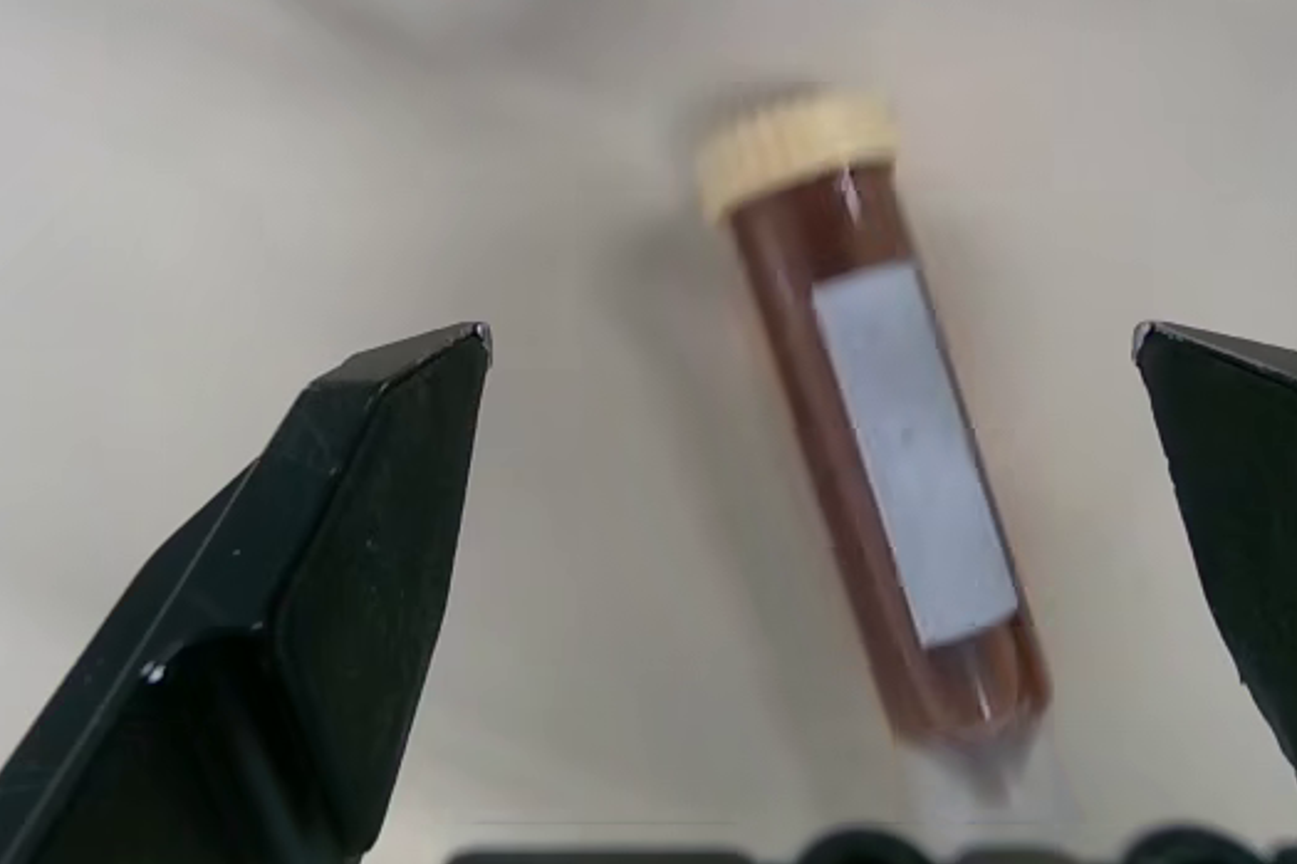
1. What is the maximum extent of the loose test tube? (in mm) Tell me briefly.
106 mm.
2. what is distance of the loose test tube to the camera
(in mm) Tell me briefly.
Roughly 155 mm.
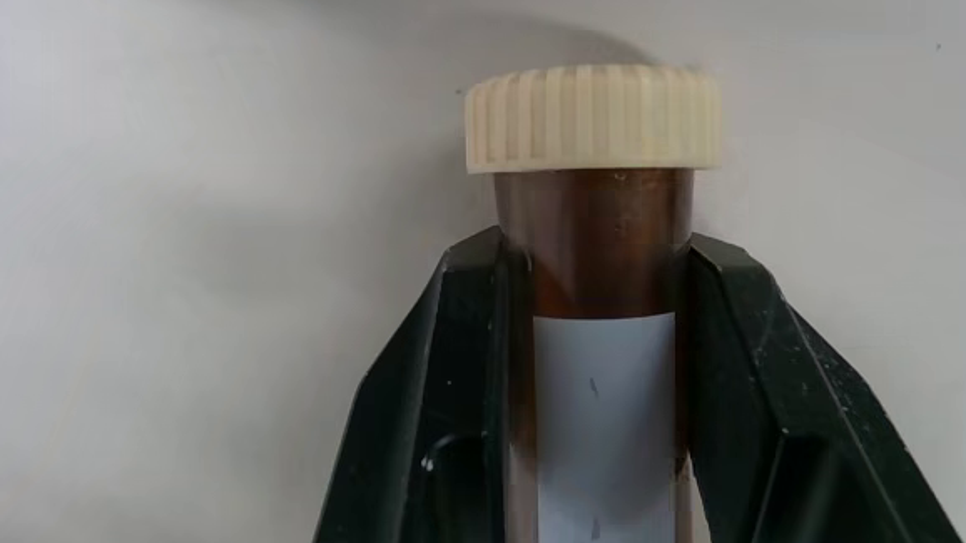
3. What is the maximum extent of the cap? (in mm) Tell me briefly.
32 mm.
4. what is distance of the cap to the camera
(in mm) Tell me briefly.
Roughly 74 mm.
